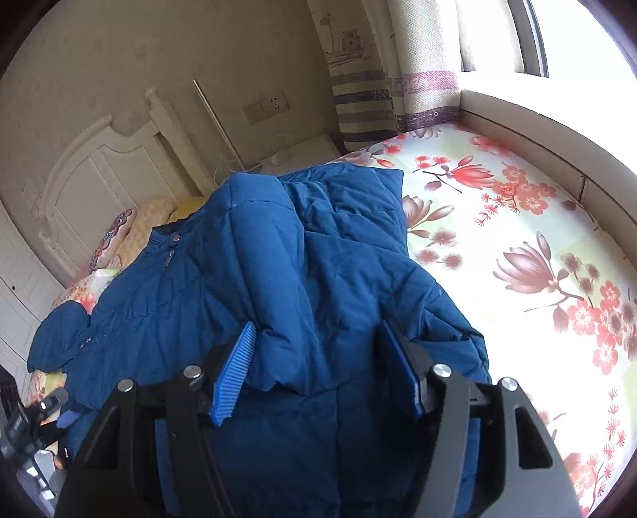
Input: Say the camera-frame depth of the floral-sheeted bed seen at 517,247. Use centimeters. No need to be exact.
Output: 12 centimeters
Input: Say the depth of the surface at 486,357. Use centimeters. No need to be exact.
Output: 9 centimeters
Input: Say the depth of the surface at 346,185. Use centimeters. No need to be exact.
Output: 19 centimeters
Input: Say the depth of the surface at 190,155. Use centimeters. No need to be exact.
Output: 88 centimeters
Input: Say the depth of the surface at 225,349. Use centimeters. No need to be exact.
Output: 9 centimeters
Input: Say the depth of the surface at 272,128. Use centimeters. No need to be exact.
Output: 90 centimeters
